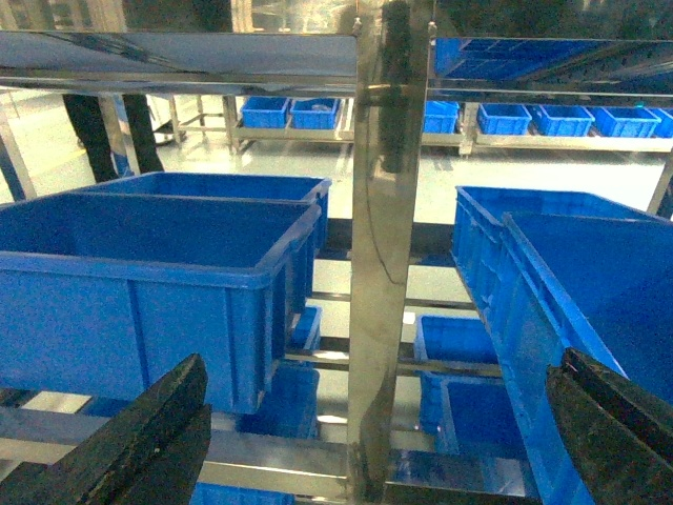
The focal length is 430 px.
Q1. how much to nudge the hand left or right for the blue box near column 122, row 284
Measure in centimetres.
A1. left by 22.5 centimetres

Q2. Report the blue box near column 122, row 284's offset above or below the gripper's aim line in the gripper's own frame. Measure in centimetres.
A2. down by 15.7 centimetres

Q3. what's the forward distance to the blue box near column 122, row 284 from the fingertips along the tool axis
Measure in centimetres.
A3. 27.2 centimetres

